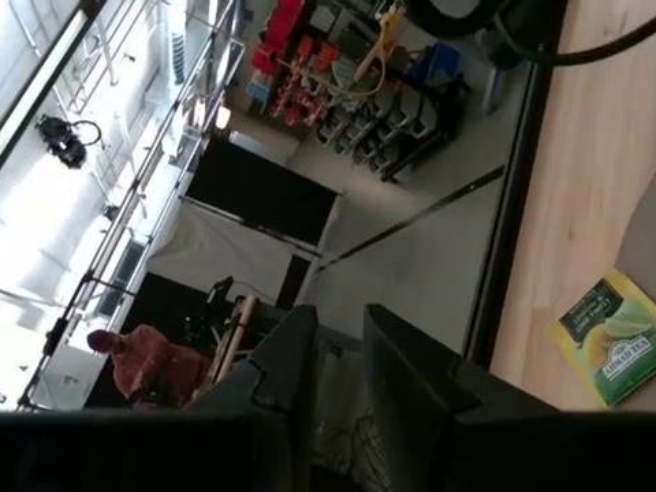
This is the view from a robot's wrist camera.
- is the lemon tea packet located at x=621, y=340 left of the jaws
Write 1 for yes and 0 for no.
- 0
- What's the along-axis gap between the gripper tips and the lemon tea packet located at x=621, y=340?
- 142mm
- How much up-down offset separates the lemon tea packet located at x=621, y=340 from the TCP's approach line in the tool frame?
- down 92mm
